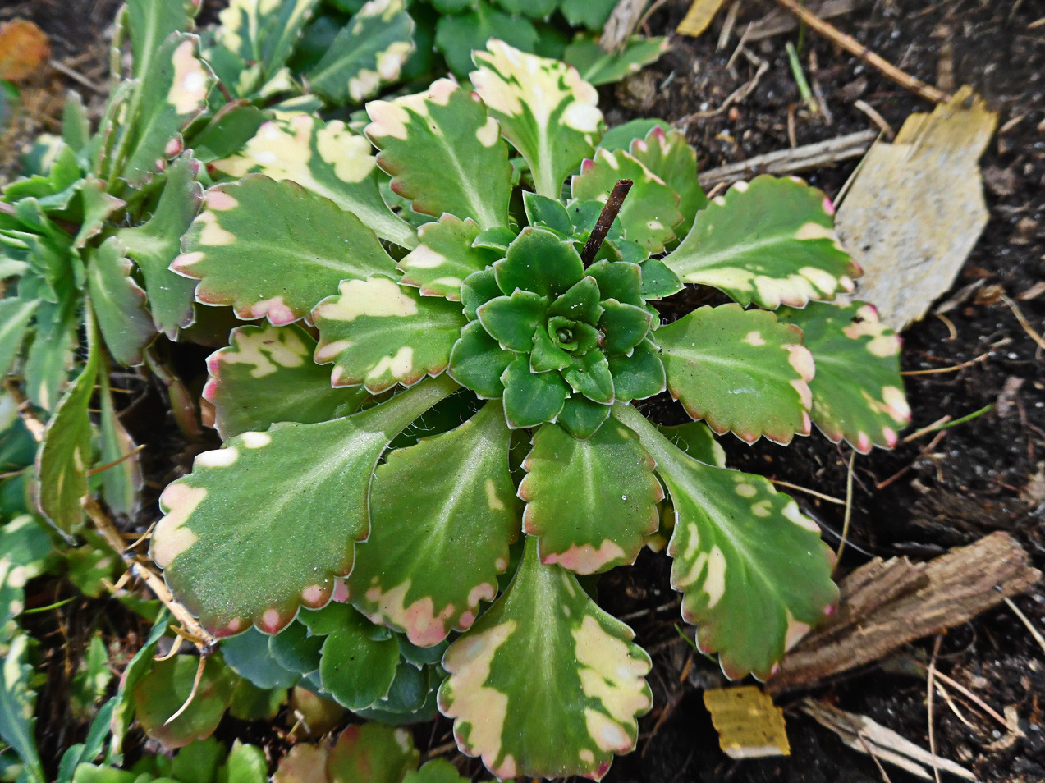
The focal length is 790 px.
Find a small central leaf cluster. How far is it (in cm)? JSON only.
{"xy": [557, 332], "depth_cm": 13.8}
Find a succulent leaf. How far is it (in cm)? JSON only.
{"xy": [276, 515], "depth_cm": 12.1}
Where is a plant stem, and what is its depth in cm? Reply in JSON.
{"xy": [605, 220], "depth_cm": 12.8}
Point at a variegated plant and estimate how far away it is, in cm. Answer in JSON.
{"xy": [517, 396], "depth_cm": 12.9}
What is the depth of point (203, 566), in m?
0.116
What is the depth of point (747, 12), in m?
0.197
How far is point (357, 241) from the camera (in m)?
0.136
